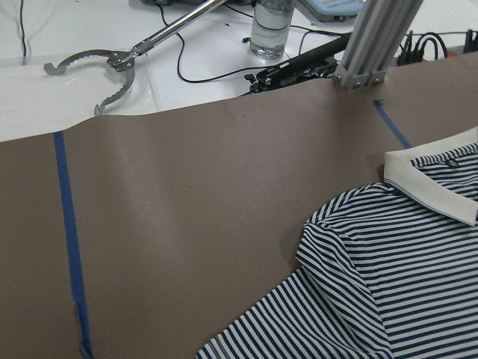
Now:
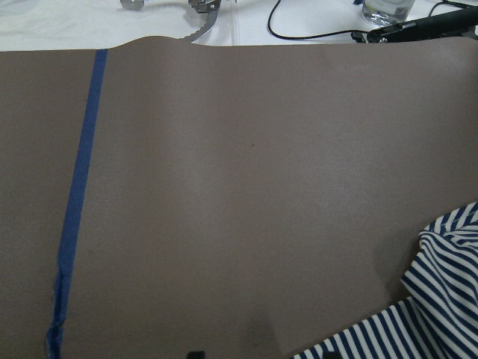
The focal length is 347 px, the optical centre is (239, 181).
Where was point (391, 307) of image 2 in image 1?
[293, 274]
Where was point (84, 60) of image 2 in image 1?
[45, 142]
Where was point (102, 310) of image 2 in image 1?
[114, 320]
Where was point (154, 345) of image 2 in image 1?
[153, 333]
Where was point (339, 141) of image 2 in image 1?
[247, 173]
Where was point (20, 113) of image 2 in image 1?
[7, 195]
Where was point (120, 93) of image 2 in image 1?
[82, 165]
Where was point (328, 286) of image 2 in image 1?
[254, 270]
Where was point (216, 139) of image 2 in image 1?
[163, 187]
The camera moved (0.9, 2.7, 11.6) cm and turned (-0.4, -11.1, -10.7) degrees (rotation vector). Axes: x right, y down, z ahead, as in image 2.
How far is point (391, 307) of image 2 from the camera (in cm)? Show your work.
Match in image 1: (293, 274)
Lens distortion: small
Corrected for the turn = (293, 274) rotated by (0.4, 11.1, 10.7) degrees = (345, 291)
Disparity in x = 345 − 391 = -46 px
Pixels from centre = 345 − 239 = 106 px
Depth = (focal length × move right − pixels from centre × move ahead) ÷ disparity = (347 × 0.9 − 106 × 11.6) ÷ (-46) = (312.3 − 1229.6) ÷ (-46) = -917.3 ÷ (-46) = 19.9 cm
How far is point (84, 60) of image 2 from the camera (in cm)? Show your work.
Match in image 1: (45, 142)
Lens distortion: small
Corrected for the turn = (45, 142) rotated by (0.4, 11.1, 10.7) degrees = (135, 116)
Disparity in y = 116 − 60 = 56 px
Pixels from centre = 116 − 181 = -65 px
Depth = (focal length × move down − pixels from centre × move ahead) ÷ disparity = (347 × 2.7 − (-65) × 11.6) ÷ 56 = (936.9 − (-754)) ÷ 56 = 1690.9 ÷ 56 = 30.2 cm
